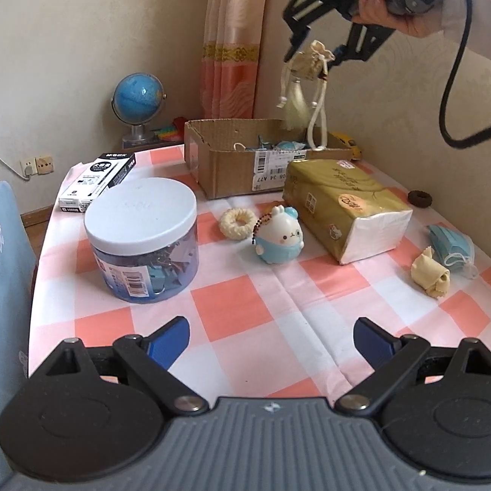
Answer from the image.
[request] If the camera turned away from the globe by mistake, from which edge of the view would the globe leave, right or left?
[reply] left
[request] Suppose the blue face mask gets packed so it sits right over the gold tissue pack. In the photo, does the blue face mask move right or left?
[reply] left
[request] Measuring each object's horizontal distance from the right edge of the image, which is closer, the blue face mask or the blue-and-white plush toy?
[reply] the blue face mask
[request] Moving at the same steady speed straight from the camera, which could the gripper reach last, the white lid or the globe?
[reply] the globe
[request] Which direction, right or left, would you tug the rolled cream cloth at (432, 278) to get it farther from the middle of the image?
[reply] right
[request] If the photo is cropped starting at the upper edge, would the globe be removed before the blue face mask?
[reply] yes
